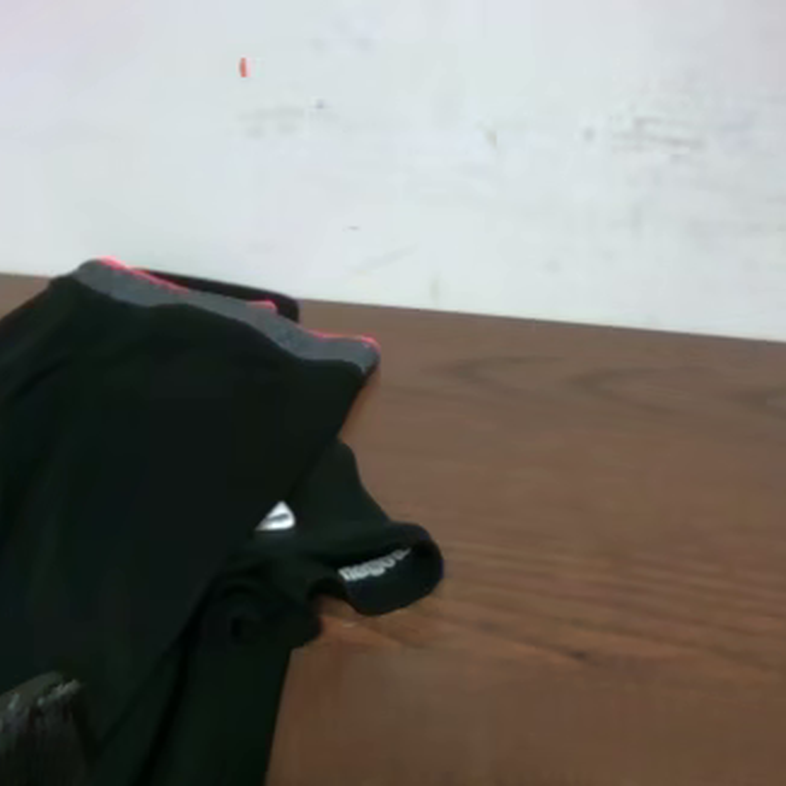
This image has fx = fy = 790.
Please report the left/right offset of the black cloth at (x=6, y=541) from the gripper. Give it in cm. Left: 18.5 centimetres.
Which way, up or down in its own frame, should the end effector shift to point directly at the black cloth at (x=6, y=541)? Down.
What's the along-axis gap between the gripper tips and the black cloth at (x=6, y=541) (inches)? Roughly 7.5 inches.
